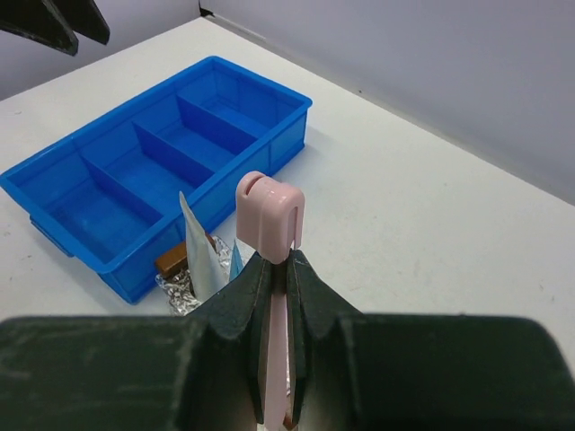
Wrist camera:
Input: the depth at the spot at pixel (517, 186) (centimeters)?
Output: 52.5 centimeters.
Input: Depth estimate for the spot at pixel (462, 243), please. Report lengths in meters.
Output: 0.459 meters.
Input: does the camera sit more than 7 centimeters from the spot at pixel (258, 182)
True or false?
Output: True.
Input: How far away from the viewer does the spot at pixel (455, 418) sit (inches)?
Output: 1.1 inches.
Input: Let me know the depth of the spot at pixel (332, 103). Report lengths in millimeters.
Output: 632 millimeters.
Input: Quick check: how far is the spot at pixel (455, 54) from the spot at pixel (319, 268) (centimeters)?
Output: 39.5 centimeters.
